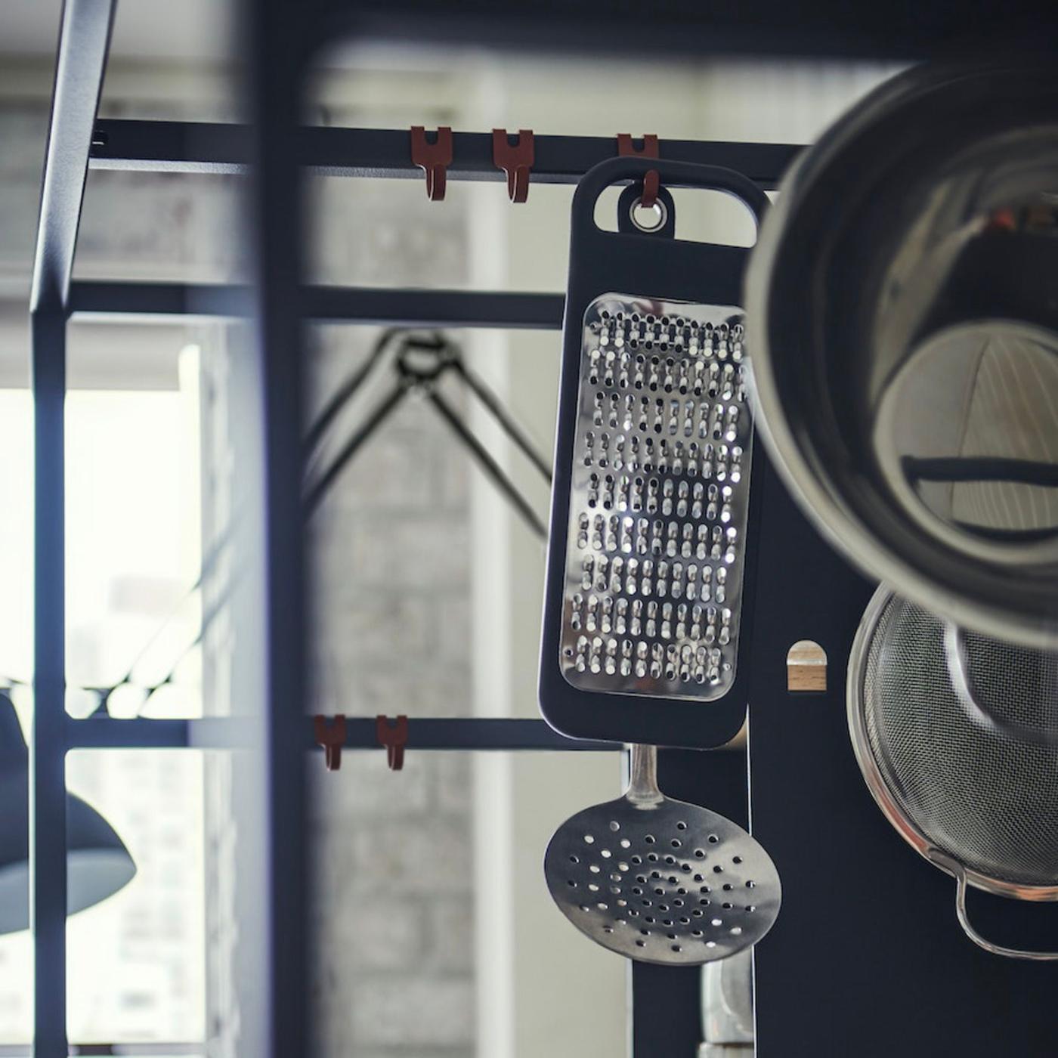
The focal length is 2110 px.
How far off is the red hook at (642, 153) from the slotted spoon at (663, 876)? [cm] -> About 35.1 centimetres apart.
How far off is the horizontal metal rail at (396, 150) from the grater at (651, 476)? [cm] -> About 20.8 centimetres apart.
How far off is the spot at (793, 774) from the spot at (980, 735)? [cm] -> About 12.5 centimetres apart.
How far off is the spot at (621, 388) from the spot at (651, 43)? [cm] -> About 36.7 centimetres apart.
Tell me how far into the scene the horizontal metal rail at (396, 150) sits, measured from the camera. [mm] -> Around 1018 millimetres.
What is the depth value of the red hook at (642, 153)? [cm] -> I'd say 103.7 centimetres.
